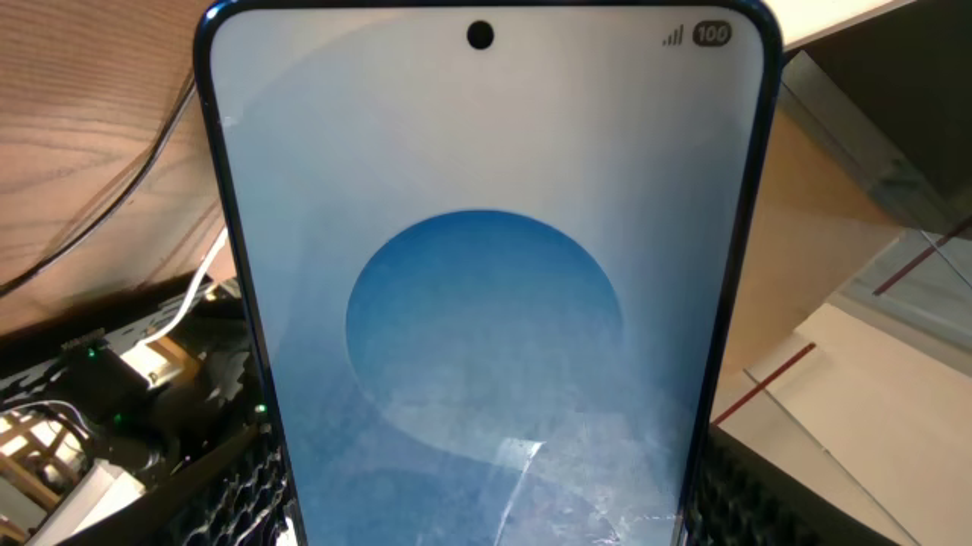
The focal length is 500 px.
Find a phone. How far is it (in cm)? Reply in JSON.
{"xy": [488, 156], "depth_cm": 6.9}
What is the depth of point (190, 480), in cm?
6.8
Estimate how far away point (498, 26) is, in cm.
6.3
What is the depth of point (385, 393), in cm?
8.3
